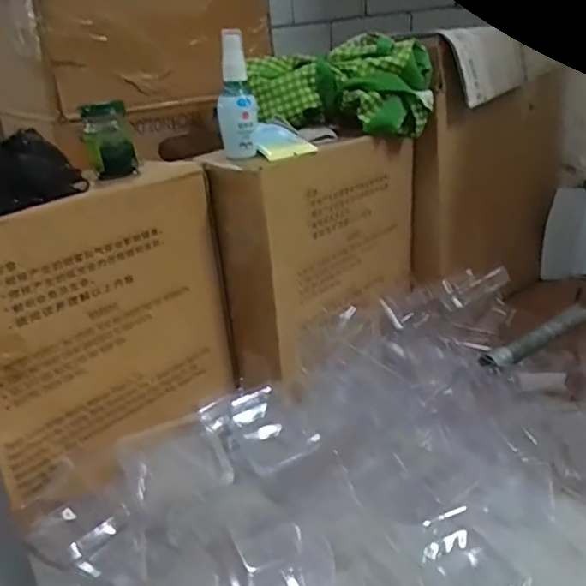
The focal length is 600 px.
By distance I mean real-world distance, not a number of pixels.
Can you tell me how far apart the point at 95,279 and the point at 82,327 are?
0.145ft

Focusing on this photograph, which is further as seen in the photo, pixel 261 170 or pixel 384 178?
pixel 384 178

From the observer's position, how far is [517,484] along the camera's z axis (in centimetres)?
52.0

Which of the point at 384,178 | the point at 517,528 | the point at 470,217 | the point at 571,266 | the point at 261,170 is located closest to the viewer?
the point at 517,528

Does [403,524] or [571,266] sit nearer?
[403,524]

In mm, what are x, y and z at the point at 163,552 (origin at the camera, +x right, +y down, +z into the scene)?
(-102, 203, 469)

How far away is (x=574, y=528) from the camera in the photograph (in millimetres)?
480

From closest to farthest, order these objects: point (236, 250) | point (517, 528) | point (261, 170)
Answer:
point (517, 528), point (261, 170), point (236, 250)

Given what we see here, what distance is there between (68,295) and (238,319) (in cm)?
19.5

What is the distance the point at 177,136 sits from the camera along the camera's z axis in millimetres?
816

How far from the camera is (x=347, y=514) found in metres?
0.496

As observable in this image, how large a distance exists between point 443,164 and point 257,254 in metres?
0.299

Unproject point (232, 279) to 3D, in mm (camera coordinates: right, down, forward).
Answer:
(-64, -14, 640)

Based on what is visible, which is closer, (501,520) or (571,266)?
(501,520)

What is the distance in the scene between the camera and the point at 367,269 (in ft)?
2.437

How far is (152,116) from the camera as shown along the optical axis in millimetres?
770

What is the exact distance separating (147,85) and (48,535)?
52.6cm

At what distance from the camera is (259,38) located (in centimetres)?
85.3

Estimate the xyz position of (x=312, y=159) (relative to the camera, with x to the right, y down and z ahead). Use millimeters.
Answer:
(20, -138, 621)

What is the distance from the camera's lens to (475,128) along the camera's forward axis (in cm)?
78.7

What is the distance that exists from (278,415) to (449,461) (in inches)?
7.08

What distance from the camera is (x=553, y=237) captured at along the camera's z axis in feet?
3.106

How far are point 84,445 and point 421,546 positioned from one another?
1.012 feet
